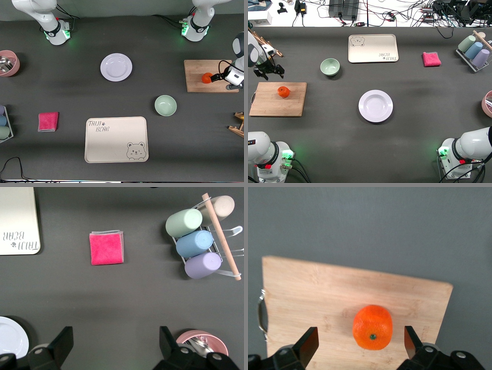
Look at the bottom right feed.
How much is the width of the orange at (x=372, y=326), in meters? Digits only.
0.06
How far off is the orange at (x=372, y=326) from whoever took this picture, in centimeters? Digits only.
22
